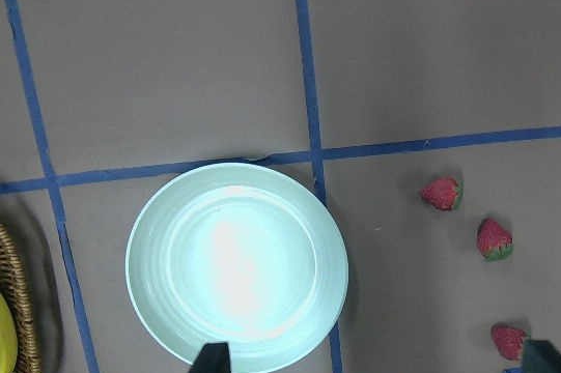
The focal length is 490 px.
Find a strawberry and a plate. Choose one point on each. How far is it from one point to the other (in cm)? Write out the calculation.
Strawberry: at (443, 192), depth: about 42.0 cm
Plate: at (235, 259), depth: about 45.1 cm
Difference across the image: about 19.6 cm
Depth difference = 45.1 - 42.0 = 3.1 cm
Straight-line distance = sqrt(difference across the image^2 + depth difference^2) = sqrt(19.6^2 + 3.1^2) = 19.8 cm
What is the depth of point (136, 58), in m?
0.413
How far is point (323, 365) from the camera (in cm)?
48.6
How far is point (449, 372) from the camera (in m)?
0.493
